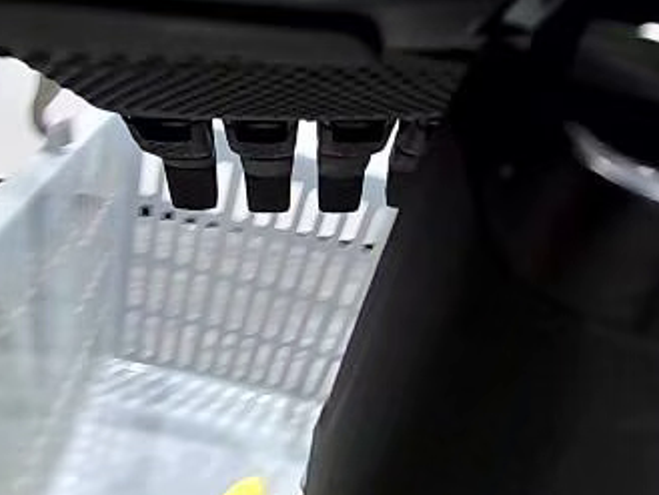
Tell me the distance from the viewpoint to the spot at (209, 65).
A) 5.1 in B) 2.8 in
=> B
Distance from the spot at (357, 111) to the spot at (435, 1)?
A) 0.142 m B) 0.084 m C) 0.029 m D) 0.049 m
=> C
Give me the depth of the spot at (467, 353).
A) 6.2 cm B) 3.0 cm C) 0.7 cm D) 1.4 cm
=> A
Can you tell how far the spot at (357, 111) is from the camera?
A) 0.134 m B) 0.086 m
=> B
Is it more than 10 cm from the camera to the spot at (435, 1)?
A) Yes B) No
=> B
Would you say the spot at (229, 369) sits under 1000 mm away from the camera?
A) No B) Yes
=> B
